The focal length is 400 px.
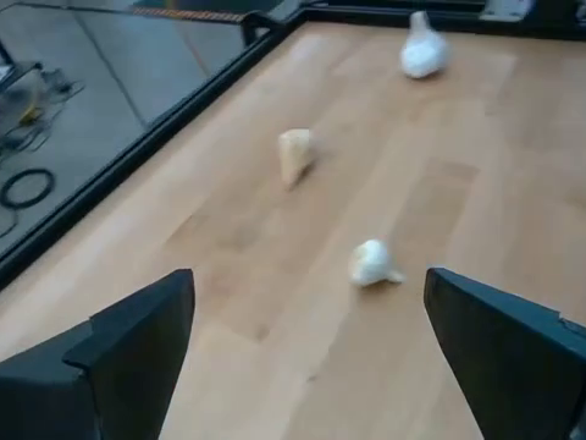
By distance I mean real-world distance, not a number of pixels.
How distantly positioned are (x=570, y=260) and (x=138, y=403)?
1.113ft

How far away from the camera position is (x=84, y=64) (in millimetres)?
2819

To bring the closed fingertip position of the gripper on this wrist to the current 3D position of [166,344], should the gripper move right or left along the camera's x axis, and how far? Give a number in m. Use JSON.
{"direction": "left", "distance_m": 0.032}

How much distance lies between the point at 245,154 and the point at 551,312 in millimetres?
400

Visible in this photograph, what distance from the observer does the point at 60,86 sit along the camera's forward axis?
102.50 inches

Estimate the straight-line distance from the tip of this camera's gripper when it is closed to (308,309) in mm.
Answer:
206

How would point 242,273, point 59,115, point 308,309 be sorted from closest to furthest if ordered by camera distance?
point 308,309 → point 242,273 → point 59,115

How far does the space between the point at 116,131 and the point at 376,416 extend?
87.45 inches

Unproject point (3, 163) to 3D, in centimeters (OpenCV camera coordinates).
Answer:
(-158.6, -31.1, 206.9)

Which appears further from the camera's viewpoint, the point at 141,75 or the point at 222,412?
the point at 141,75

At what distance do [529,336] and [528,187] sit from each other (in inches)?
13.51

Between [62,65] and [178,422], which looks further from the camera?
[62,65]

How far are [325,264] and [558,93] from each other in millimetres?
343

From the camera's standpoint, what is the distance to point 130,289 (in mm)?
345

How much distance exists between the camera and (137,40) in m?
2.987

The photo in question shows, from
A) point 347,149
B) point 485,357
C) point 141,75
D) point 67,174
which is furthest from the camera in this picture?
point 141,75

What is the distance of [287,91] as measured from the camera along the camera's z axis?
53.7cm

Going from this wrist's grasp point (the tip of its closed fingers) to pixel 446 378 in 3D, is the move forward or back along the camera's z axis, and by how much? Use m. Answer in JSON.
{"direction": "forward", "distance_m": 0.153}

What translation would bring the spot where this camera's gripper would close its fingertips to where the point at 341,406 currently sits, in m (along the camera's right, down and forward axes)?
(0.027, 0.102, 0.149)

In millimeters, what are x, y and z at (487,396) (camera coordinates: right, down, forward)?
(41, 37, 84)

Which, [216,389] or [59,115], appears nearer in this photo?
[216,389]

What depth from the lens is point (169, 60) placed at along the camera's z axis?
2663 millimetres

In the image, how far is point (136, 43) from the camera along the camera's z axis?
2.948 m

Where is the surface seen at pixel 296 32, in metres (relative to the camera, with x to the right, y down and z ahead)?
(0.004, -0.313, 0.662)

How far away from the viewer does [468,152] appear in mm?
408

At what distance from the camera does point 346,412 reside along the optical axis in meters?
0.256

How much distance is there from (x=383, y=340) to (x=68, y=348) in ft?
0.834
